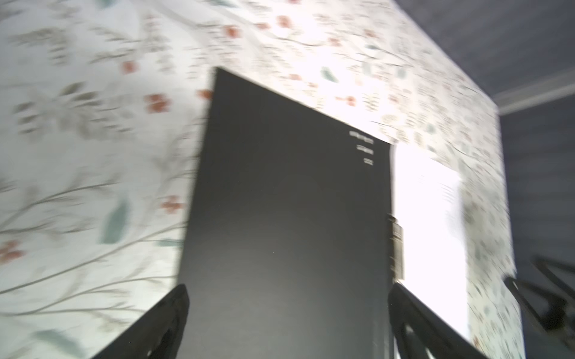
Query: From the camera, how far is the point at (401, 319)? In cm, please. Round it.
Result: 8 cm
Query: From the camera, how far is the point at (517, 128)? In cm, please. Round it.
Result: 62 cm
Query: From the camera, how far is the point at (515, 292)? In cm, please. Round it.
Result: 35 cm
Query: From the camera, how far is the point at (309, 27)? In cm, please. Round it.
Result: 26 cm
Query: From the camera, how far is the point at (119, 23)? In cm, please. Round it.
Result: 16 cm
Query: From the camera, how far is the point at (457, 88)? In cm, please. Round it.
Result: 48 cm
